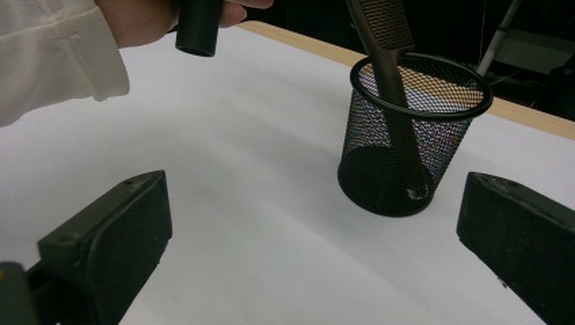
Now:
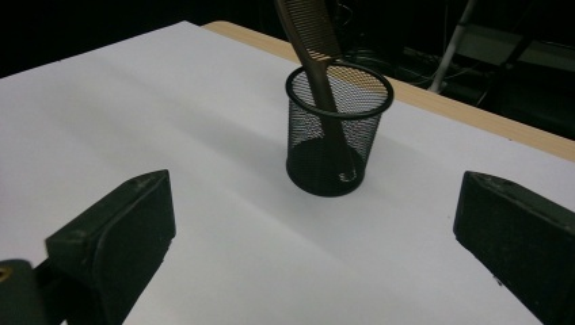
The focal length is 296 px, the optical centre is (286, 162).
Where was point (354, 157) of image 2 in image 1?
[432, 169]
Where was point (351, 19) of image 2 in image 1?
hidden
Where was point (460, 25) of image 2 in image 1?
[500, 30]
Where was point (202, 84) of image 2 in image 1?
[237, 83]
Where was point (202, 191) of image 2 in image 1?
[240, 204]
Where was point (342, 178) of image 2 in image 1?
[411, 194]
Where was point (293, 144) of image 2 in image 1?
[350, 149]
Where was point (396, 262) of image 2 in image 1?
[491, 307]
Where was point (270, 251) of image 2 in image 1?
[326, 283]
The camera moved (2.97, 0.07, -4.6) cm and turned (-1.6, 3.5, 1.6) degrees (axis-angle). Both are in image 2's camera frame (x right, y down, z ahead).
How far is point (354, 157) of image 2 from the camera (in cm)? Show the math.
Same point in image 1: (432, 169)
Lens distortion: small
Corrected for the turn = (432, 169) rotated by (1.6, -3.5, -1.6) degrees = (410, 157)
Shift in x = 410 - 354 = 56 px
Pixels from centre = 410 - 286 = 124 px
Depth = (focal length * move right - pixels from centre * move ahead) / shift = (296 * 2.97 - 124 * (-4.6)) / 56 = (879.12 - (-570.4)) / 56 = 1449.52 / 56 = 25.9 cm
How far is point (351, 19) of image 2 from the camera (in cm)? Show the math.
Same point in image 1: hidden, so can't triangulate
Depth by eye: about 189.9 cm
